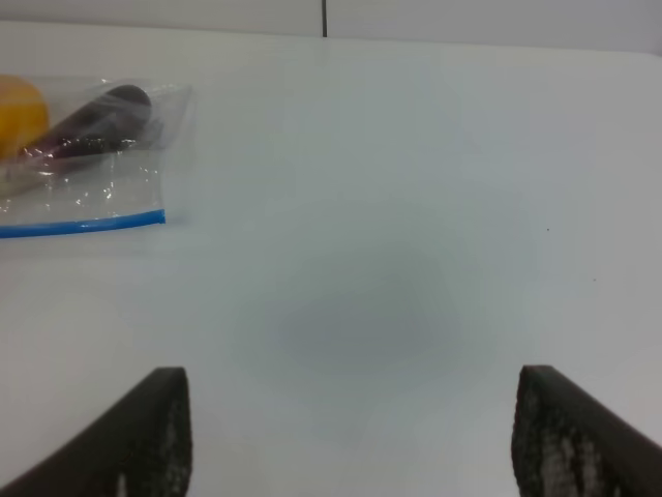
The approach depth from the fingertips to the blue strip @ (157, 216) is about 37.6 centimetres.
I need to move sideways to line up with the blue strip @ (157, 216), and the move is 13.0 centimetres left.
